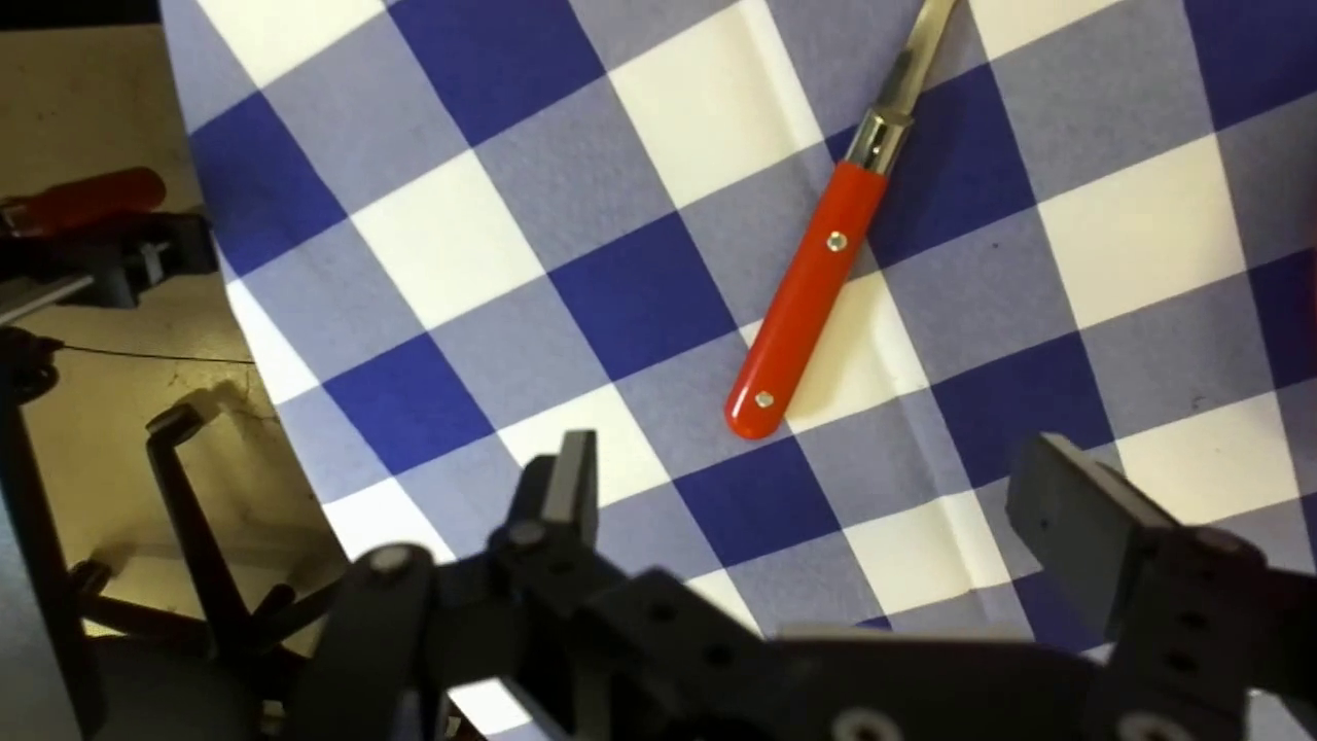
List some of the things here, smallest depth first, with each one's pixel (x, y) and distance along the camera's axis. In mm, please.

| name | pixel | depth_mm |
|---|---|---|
| red handled knife | [794, 321] | 219 |
| blue checkered tablecloth | [455, 238] | 228 |
| black office chair | [79, 662] | 307 |

